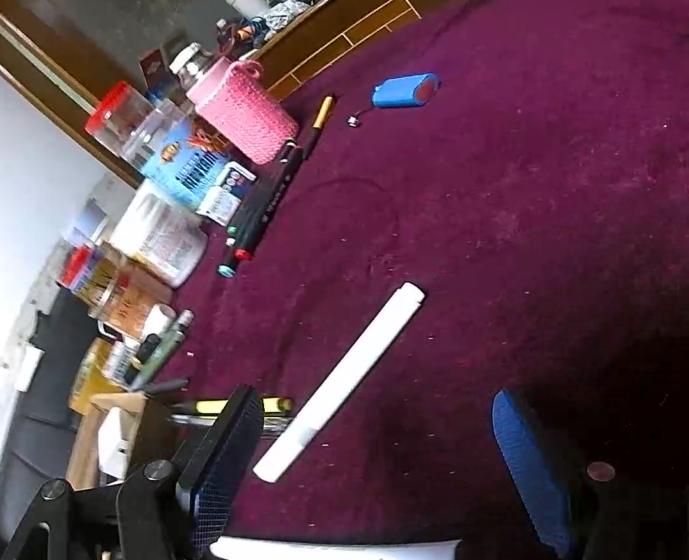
Estimate the camera's range to the spot at pixel 625,80. (in cm) A rough figure will do. Answer: 17 centimeters.
Estimate the camera's range to the spot at pixel 256,487. (in cm) A rough figure will do. Answer: 19 centimeters.
Estimate the camera's range to the spot at pixel 141,43. (in cm) A rough figure will do. Answer: 120 centimeters.
Estimate the camera's range to the spot at pixel 527,198. (in cm) A rough figure will do. Answer: 18 centimeters.
Estimate the camera's range to the spot at pixel 371,107. (in cm) A rough figure will do. Answer: 38 centimeters.
Estimate the camera's range to the spot at pixel 378,281. (in cm) A rough figure will do. Answer: 22 centimeters.
For this image, determine the depth of the spot at pixel 98,8. (in cm) A rough figure will do. Answer: 105 centimeters.
